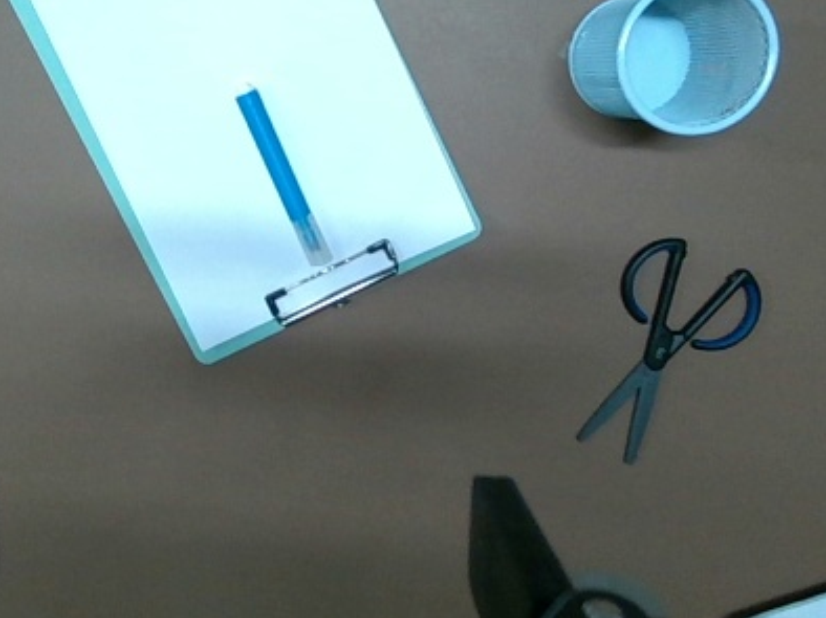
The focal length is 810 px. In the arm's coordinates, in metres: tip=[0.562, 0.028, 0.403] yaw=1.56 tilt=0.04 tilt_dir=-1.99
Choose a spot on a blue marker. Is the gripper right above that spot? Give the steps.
Blue marker: pixel (315, 246)
Spot straight below the gripper: (296, 231)
Error right in the image ≈ 0.013 m
Error up in the image ≈ -0.011 m
Image right, in the arm's axes = (cos(yaw), sin(yaw)) = (cos(1.56), sin(1.56)) = (0.011, 1.000)
Image up, in the arm's axes = (-sin(yaw), cos(yaw)) = (-1.000, 0.011)
Move = error right * image right + error up * image up = 0.013 * (0.011, 1.000) + (-0.011) * (-1.000, 0.011) = (0.011, 0.013) m
New position = tip + move = (0.562, 0.028) + (0.011, 0.013) = (0.573, 0.041) m
Distance to move = sqrt(0.011^2 + 0.013^2) = 0.017 m
Lined up (within 0.02 m)? 0.017 < 0.02, so yes
